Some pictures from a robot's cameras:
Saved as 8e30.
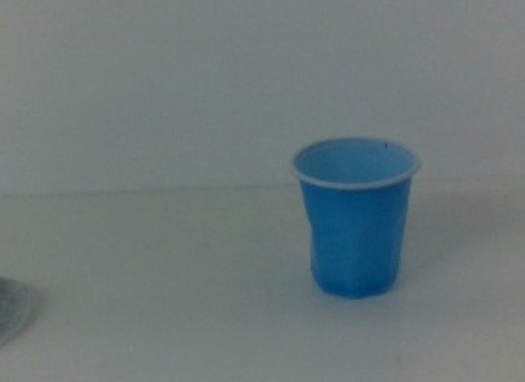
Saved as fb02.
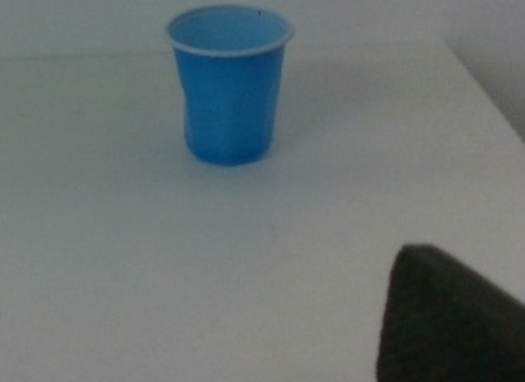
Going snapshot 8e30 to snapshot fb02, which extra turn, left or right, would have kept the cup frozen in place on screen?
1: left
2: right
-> 1: left
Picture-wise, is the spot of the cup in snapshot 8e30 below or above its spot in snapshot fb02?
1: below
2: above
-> 1: below
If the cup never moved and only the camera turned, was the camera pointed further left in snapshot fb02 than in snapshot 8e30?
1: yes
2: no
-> 2: no
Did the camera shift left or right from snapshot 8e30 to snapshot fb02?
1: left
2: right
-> 2: right
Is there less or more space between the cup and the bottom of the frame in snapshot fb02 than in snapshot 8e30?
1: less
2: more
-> 2: more
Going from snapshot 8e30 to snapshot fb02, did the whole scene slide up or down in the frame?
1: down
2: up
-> 2: up
